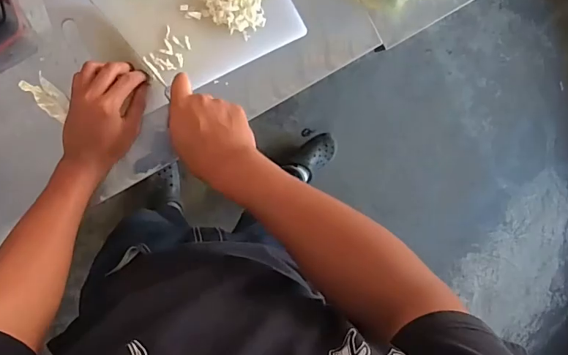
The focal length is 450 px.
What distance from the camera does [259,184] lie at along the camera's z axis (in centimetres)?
44.5

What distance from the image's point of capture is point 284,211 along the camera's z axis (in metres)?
0.428

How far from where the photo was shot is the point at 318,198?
0.425 m

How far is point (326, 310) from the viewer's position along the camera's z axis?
1.336ft

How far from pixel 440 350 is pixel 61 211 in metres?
0.388

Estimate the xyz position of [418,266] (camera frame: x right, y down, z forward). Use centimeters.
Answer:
(12.3, 7.7, 38.3)

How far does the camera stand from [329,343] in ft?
1.115

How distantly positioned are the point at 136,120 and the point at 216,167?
0.130 meters

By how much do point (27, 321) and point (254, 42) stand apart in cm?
43.6

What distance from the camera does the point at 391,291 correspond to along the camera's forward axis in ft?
1.197

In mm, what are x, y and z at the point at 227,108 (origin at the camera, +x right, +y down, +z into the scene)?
(-63, -78, 503)

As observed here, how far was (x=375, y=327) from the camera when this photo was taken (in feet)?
1.241

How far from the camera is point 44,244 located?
1.314 ft

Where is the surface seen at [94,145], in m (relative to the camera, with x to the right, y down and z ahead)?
(-0.211, -0.036, 0.469)

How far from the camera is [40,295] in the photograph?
37.9cm
